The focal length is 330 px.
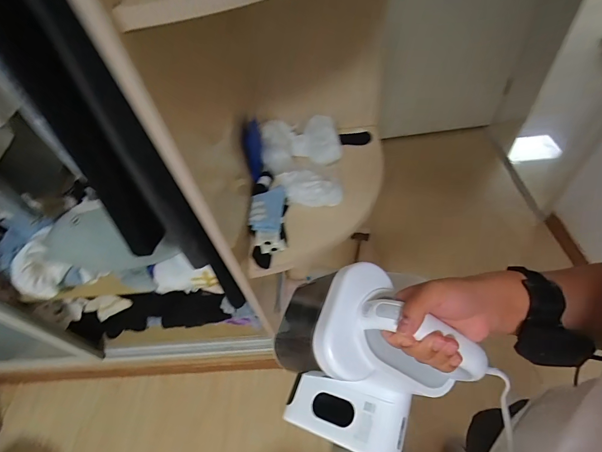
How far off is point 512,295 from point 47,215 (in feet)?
4.50

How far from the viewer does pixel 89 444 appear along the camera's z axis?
1.37 meters

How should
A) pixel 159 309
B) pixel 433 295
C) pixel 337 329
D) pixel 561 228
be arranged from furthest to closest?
pixel 561 228
pixel 159 309
pixel 337 329
pixel 433 295

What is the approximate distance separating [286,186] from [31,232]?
34.11 inches

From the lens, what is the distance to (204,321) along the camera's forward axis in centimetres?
139.7

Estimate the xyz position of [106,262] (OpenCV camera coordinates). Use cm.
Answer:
(-59.5, 11.3, 101.0)

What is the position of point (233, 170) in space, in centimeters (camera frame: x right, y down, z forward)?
(-21.3, -17.7, 103.6)

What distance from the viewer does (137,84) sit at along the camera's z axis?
413 mm

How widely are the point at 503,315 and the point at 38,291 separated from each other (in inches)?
46.46

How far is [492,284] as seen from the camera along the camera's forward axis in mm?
361

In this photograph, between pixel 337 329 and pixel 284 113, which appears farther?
pixel 284 113

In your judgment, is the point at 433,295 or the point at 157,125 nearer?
the point at 433,295

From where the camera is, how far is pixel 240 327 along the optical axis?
54.40 inches

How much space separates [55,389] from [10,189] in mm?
1107

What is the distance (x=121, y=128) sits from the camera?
1.902ft

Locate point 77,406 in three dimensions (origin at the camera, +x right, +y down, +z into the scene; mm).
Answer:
(-994, 801, 1475)

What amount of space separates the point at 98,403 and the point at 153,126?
1.53 meters

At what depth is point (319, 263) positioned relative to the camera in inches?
60.87

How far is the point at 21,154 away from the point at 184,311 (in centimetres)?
77.4

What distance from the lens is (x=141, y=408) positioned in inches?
56.49

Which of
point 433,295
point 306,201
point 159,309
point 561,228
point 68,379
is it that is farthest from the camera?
point 561,228

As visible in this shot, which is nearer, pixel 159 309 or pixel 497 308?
pixel 497 308

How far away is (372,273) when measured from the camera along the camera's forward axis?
0.42 m
